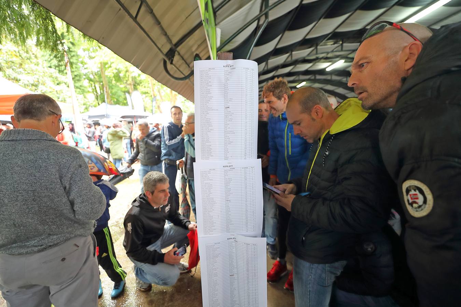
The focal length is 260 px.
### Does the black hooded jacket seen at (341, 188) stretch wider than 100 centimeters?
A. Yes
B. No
B

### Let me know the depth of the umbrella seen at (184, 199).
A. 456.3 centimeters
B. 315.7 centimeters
B

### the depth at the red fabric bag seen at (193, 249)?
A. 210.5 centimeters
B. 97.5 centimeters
A

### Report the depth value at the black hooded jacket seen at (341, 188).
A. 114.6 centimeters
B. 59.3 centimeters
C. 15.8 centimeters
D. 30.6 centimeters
A

